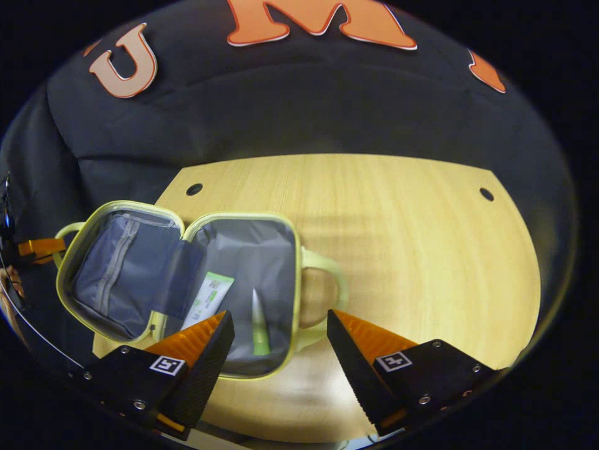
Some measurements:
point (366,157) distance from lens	54.5 cm.
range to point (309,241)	38.5 cm.
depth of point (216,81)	31.3 cm.
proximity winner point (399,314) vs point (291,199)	Point (399,314).
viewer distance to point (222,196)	49.5 cm.
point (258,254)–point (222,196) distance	23.7 cm.
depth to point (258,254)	35.7 cm.
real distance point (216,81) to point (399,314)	63.3 cm.
